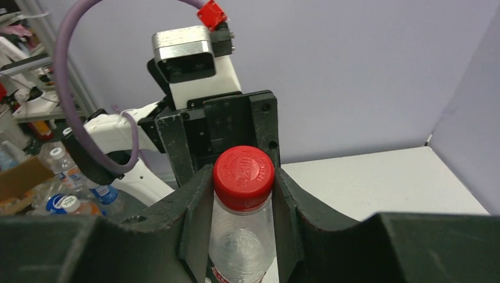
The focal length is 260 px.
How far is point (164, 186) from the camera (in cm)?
55.0
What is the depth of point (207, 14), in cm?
19.3
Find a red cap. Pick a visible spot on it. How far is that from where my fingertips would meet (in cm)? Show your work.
Where the fingertips would meet: pixel (242, 172), depth ≈ 14.9 cm
Red cap: pixel (243, 168), depth ≈ 13.1 cm
Forward = object depth − fingertip depth = 13.1 − 14.9 = -1.8 cm
Right of the fingertips ≈ 0.1 cm
Down from the fingertips ≈ -0.4 cm
Distance = √(forward² + right² + down²) = √((-1.8)² + 0.1² + (-0.4)²) = 1.8 cm
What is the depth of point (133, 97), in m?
0.675
